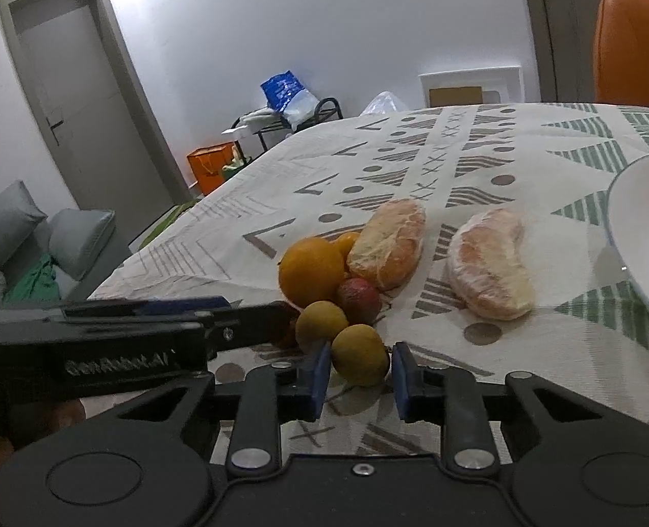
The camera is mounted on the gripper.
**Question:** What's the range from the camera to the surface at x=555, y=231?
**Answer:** 19.7 centimetres

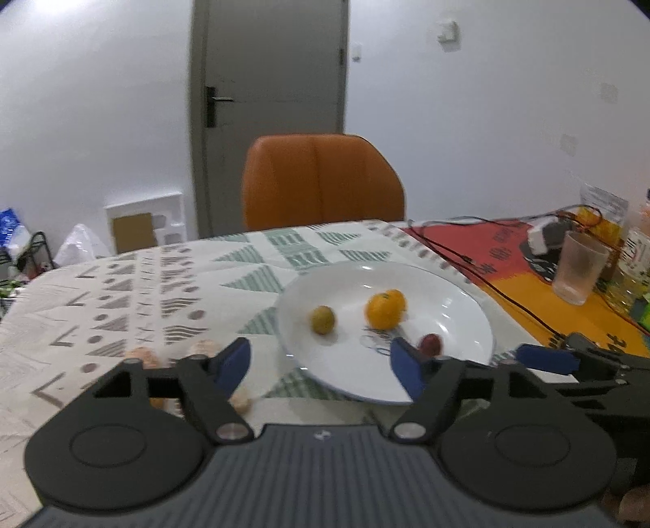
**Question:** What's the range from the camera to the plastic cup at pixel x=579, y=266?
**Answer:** 33.5 centimetres

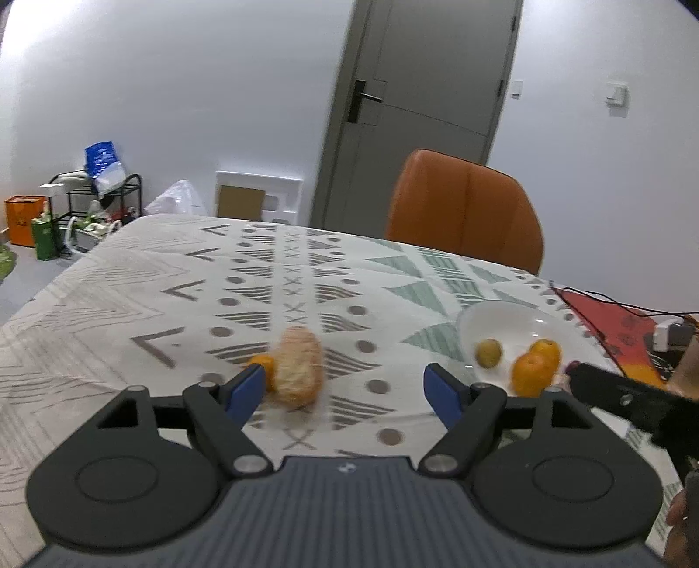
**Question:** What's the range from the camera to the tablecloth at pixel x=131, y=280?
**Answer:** 28.6 centimetres

